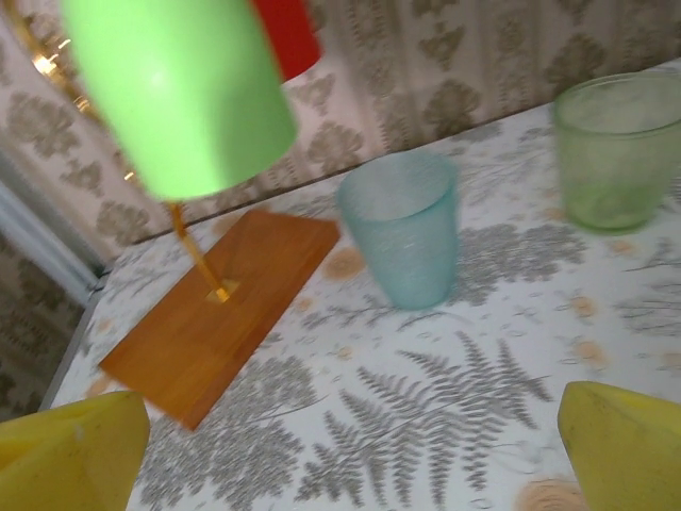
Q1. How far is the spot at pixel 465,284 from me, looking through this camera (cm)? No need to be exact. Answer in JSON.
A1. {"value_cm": 31}

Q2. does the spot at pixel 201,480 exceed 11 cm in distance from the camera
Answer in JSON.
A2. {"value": true}

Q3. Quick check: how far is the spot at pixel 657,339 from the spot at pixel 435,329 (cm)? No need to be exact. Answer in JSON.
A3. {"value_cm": 13}

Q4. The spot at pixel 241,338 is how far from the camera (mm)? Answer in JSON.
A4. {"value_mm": 327}

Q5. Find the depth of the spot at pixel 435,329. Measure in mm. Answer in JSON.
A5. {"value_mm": 294}

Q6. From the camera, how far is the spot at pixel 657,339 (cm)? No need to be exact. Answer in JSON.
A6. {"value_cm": 24}

